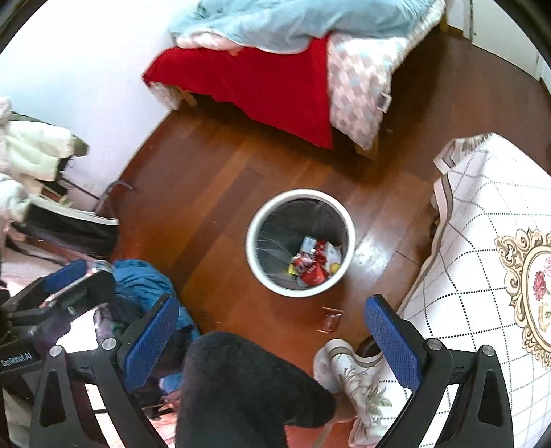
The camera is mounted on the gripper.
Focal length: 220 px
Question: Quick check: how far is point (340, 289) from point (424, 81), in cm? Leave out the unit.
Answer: 123.2

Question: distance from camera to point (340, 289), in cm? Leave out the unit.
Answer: 68.1

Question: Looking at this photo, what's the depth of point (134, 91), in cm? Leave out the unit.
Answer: 115.0

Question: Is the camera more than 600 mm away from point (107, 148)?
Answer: Yes.

